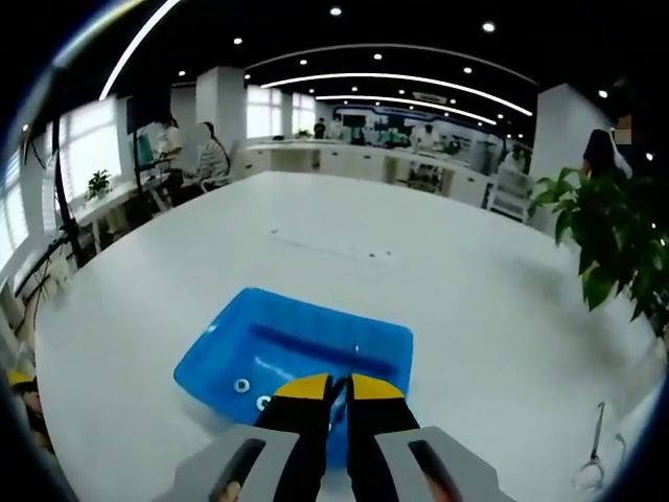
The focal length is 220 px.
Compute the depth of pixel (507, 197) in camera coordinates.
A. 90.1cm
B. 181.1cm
B
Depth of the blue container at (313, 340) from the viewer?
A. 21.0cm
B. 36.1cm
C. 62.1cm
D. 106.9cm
A
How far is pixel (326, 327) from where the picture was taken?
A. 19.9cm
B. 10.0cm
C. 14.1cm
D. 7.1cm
A
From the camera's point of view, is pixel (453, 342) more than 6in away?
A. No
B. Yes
B
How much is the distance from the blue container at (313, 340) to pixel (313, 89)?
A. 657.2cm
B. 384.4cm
A
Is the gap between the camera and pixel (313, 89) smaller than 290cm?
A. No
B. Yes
A
